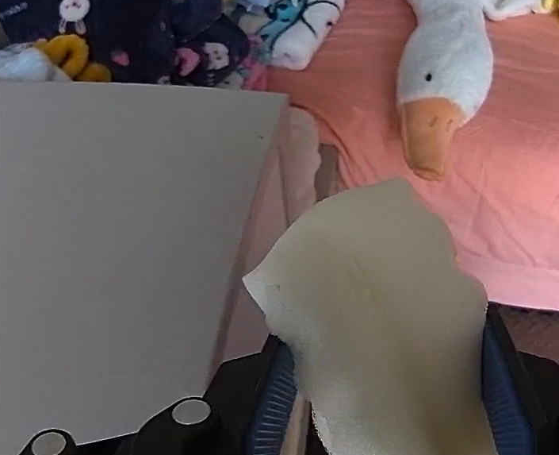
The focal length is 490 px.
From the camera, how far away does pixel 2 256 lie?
25.1 cm

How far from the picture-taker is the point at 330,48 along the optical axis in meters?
0.755

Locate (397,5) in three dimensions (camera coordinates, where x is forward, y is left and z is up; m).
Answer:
(0.833, -0.207, 0.416)

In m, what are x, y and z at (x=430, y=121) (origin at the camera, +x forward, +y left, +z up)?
(0.620, -0.199, 0.142)

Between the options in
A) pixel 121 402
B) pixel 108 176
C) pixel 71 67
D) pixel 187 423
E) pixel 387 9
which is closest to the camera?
pixel 187 423

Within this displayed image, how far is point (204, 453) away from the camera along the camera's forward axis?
0.247 feet

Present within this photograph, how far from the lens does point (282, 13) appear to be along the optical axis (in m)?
0.728

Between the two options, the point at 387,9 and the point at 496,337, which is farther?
the point at 387,9

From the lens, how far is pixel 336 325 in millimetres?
98

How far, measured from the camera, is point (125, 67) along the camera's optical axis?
1.585 ft

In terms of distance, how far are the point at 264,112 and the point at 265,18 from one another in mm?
489

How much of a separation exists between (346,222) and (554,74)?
2.628 feet

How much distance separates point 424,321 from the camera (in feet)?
0.332

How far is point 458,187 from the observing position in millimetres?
704

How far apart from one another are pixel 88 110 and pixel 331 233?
0.260m

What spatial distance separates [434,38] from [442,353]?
65.0cm

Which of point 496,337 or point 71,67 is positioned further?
point 71,67

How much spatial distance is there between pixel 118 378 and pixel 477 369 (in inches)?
6.57

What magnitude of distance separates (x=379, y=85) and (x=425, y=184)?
166mm

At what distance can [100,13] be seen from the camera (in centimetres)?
46.5

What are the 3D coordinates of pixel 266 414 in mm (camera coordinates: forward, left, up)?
(85, 3, -34)

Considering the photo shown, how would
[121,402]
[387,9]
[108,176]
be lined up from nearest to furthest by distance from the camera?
[121,402], [108,176], [387,9]
